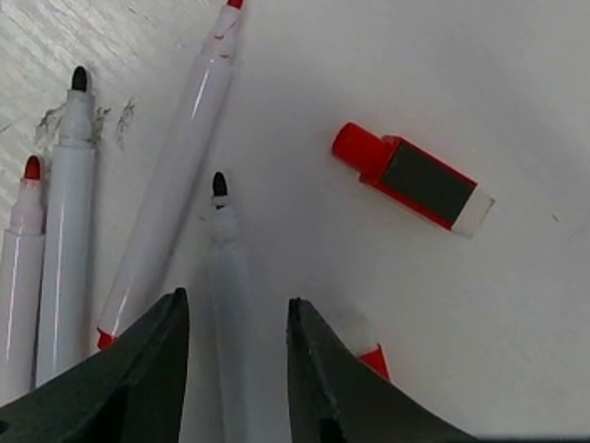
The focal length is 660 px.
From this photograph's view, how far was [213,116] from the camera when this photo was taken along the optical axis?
0.493 ft

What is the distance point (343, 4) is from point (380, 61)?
0.052 feet

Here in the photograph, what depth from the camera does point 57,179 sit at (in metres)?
0.14

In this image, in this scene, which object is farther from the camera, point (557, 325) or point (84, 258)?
point (557, 325)

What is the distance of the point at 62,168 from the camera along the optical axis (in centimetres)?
14.1

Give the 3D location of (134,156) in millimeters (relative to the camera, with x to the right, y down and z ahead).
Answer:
(-37, -15, 150)

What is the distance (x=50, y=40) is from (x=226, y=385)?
0.300ft

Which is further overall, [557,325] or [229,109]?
[557,325]

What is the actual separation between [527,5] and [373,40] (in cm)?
4.0

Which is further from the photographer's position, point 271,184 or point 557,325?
point 557,325

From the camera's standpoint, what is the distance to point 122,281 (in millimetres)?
151

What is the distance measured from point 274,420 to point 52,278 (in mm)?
67

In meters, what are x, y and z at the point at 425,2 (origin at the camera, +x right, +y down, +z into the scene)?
(0.031, -0.052, 0.159)

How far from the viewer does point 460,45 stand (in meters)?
0.16

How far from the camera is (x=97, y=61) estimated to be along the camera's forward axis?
0.14 meters

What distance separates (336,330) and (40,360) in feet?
0.24

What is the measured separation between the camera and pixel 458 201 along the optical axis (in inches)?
6.20

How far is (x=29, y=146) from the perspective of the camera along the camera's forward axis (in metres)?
0.14

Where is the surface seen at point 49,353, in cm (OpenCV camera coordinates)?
(-5.7, 3.0, 14.7)

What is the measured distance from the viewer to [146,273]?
0.499ft

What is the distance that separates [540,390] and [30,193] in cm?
14.4
